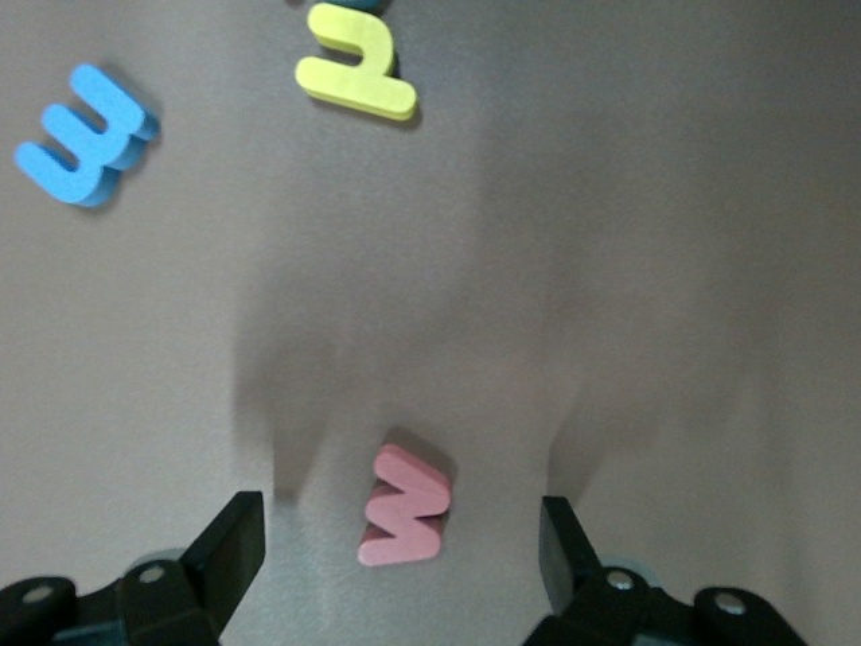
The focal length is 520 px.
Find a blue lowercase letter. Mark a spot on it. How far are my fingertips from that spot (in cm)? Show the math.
Where the fingertips would meet: pixel (402, 525), depth ≈ 16.4 cm
Blue lowercase letter: pixel (84, 133), depth ≈ 14.8 cm
Forward = object depth − fingertip depth = 14.8 − 16.4 = -1.6 cm
Right of the fingertips ≈ -9.0 cm
Down from the fingertips ≈ -11.8 cm
Total distance = √(forward² + right² + down²) = √((-1.6)² + (-9.0)² + (-11.8)²) = 14.9 cm
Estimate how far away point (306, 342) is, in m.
0.157
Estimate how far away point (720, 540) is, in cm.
15.6
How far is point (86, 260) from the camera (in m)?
0.159
